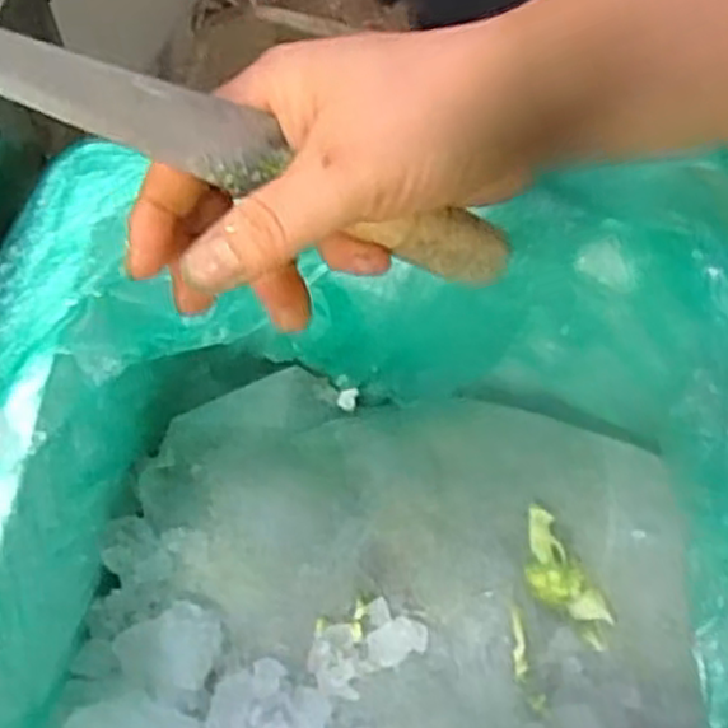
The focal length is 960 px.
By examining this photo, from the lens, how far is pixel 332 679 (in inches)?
18.95

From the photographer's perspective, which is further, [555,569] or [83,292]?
[555,569]

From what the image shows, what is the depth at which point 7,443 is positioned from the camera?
0.352 metres

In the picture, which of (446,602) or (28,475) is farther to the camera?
(446,602)

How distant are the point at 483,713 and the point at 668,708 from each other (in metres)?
0.083

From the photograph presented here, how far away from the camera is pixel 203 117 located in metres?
0.278

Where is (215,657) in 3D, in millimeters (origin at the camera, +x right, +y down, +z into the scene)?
(-71, 137, 473)

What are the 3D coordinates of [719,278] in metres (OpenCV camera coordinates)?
(0.122, -0.031, 0.344)

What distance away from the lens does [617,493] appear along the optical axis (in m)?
0.478

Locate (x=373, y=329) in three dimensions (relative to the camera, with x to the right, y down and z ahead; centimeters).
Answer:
(0.4, -1.7, 46.4)

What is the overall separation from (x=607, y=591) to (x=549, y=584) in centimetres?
3.1

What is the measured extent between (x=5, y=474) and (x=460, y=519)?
0.219 m

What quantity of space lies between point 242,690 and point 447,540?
121 millimetres

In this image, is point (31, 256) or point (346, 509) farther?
point (346, 509)

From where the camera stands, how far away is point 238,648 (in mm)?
476

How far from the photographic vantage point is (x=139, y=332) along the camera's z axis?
37.9cm

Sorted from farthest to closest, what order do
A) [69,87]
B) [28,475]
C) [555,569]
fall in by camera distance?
[555,569], [28,475], [69,87]

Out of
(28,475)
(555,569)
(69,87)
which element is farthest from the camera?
(555,569)

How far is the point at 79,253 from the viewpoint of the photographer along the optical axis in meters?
0.367

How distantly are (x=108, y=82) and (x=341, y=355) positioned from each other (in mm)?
248

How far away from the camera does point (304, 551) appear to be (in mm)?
485

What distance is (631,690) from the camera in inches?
18.54

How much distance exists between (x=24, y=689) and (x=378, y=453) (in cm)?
19.2
